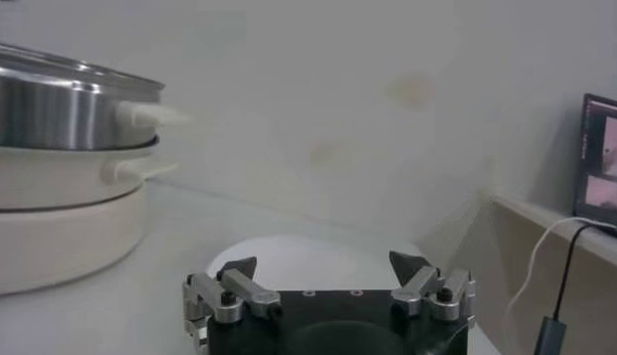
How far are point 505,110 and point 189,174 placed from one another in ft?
2.26

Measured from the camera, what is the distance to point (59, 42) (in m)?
0.64

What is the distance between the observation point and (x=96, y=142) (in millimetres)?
318

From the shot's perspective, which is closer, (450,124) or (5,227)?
(5,227)

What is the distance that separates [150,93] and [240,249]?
23.1 cm

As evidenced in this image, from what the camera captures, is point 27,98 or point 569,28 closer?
point 27,98

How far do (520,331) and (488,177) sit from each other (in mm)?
396

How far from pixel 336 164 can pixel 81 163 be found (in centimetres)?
48.9

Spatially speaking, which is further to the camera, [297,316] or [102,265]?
[102,265]

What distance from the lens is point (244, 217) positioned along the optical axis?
2.112 feet

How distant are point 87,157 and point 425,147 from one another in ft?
2.01

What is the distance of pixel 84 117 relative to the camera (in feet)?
0.99

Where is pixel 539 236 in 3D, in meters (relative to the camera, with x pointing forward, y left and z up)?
(0.745, -0.535, -0.136)

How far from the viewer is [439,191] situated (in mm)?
727

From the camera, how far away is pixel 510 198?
2.323ft

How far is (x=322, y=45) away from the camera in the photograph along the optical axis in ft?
2.17

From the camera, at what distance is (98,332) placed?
29.5 cm

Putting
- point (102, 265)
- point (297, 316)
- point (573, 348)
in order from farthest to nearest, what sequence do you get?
point (573, 348) > point (102, 265) > point (297, 316)

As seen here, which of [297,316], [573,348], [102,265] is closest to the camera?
[297,316]

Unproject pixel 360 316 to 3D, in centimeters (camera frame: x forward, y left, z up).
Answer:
(14.3, -2.3, -6.2)

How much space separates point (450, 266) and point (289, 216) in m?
0.40

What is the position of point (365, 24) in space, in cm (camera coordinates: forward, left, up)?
(65.5, -11.4, 30.4)

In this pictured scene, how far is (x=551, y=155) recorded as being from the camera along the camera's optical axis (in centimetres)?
71.5
